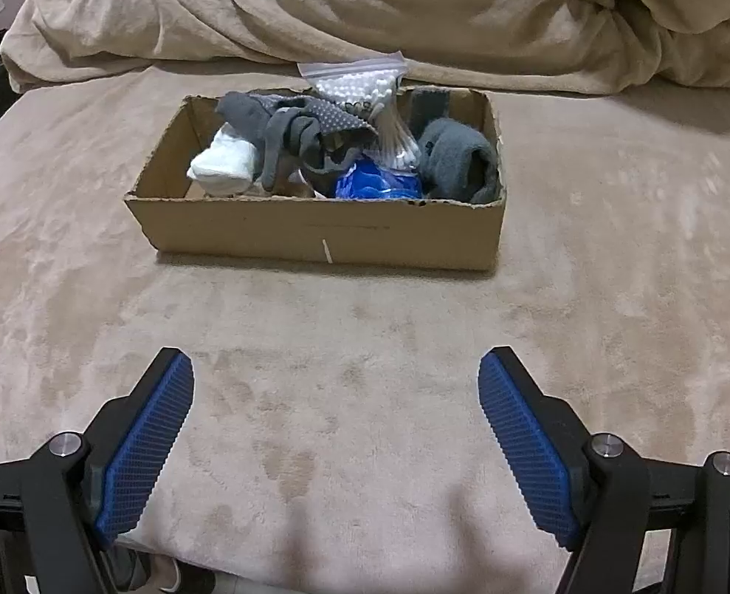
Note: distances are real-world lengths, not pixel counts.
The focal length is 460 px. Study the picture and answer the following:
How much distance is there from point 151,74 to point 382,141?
40.0 cm

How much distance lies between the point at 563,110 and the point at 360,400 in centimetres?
34.0

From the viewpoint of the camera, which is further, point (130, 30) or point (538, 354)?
point (130, 30)

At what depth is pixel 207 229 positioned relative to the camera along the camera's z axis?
29.2 cm

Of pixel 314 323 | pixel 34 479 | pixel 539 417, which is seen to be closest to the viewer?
pixel 34 479

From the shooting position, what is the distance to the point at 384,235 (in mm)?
274

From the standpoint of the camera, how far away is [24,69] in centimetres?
52.0

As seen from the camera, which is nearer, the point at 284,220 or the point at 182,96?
the point at 284,220

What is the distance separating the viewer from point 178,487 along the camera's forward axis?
246 mm

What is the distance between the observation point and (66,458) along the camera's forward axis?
69 mm

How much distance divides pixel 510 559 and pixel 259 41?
1.703ft

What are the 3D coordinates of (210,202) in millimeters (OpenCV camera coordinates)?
(-95, -56, 264)

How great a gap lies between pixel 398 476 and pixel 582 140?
12.87 inches

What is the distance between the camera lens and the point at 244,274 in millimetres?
313

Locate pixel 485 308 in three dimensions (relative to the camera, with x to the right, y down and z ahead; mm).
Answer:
(77, 9, 286)

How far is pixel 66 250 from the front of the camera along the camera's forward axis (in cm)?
34.0

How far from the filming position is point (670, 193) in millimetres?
324

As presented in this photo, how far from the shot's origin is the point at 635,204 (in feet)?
1.05

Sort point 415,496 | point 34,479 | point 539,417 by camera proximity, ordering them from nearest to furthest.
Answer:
point 34,479 < point 539,417 < point 415,496

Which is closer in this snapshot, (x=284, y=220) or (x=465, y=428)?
(x=465, y=428)

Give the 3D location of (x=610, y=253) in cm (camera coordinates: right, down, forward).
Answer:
(18.0, -2.6, 29.9)

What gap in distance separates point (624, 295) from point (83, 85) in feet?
2.31

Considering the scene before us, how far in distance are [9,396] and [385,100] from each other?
0.36m
